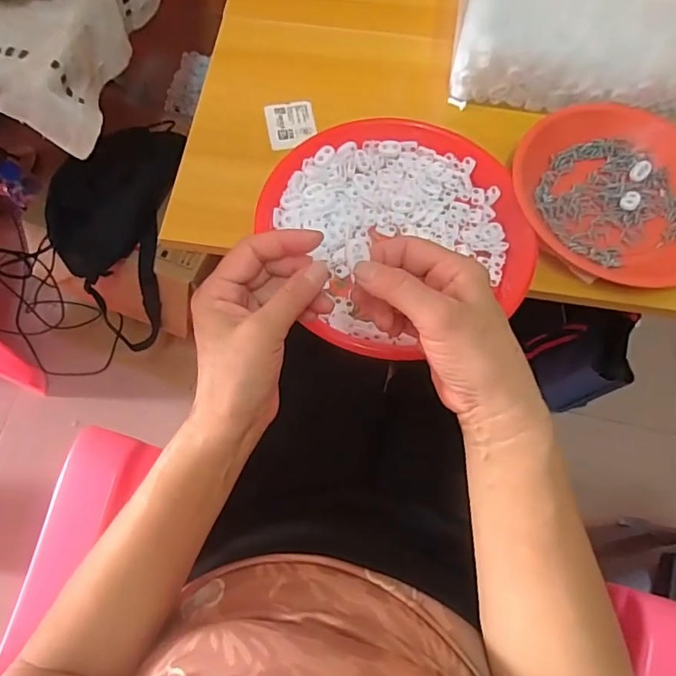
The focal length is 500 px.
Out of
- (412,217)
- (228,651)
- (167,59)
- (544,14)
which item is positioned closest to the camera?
(228,651)

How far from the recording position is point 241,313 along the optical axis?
11.54 inches

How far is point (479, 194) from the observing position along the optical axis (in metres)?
0.497

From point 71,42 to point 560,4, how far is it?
20.42 inches

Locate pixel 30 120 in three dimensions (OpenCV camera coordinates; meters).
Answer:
(-0.340, -0.238, 0.527)

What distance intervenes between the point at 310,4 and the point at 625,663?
0.709 m

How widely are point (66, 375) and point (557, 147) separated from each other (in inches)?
32.87

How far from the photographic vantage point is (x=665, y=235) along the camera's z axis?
19.76 inches

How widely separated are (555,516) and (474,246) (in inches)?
10.08

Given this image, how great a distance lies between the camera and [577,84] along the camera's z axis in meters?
0.512

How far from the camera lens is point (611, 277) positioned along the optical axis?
1.542ft

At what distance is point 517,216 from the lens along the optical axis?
473 mm

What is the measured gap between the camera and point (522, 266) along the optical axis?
1.504ft

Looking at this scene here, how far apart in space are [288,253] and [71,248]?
559 mm

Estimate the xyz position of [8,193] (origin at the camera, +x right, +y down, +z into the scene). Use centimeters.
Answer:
(-56.1, -24.4, 80.5)

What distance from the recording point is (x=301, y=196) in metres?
0.464

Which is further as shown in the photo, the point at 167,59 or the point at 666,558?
the point at 167,59

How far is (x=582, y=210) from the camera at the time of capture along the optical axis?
0.496 metres

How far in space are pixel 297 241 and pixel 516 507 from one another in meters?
0.204

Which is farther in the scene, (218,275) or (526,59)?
(526,59)

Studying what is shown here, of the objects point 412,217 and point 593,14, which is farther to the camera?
point 593,14

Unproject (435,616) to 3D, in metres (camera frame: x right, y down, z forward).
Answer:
(0.065, 0.195, 0.354)

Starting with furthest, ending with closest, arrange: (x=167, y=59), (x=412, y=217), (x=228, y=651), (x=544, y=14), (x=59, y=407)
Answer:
(x=167, y=59) → (x=59, y=407) → (x=544, y=14) → (x=412, y=217) → (x=228, y=651)
